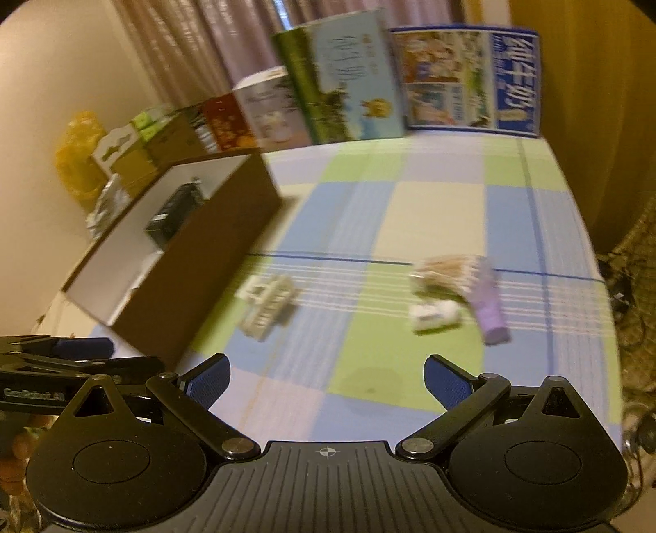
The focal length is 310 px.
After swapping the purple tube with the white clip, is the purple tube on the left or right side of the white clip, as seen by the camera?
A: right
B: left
B: left
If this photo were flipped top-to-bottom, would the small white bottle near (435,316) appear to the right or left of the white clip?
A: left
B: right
B: right
